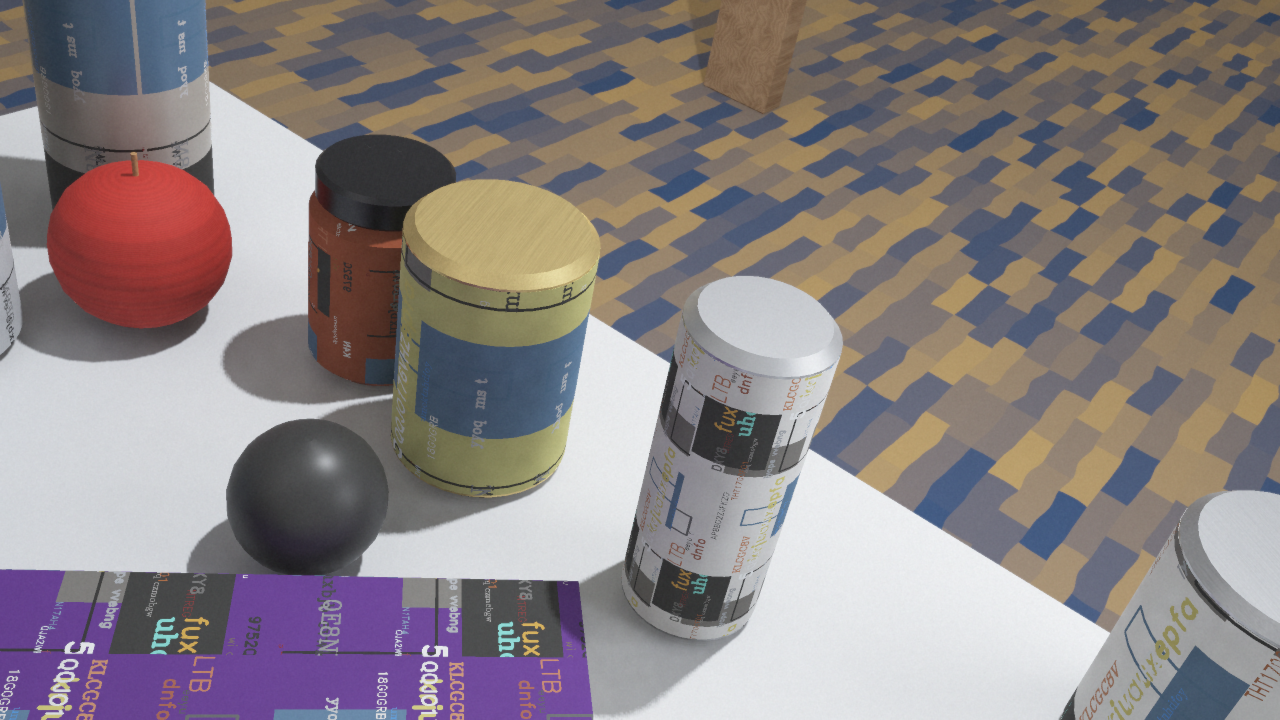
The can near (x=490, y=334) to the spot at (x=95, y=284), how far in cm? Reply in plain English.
The can near (x=490, y=334) and the spot at (x=95, y=284) sit about 18.4 centimeters from each other.
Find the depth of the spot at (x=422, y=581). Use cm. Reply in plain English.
Relative to the camera, the spot at (x=422, y=581) sits at a depth of 42.4 centimeters.
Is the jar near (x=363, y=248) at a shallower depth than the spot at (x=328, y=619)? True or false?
False.
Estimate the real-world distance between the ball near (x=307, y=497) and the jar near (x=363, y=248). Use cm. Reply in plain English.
Straight-line distance, the ball near (x=307, y=497) to the jar near (x=363, y=248): 11.8 centimeters.
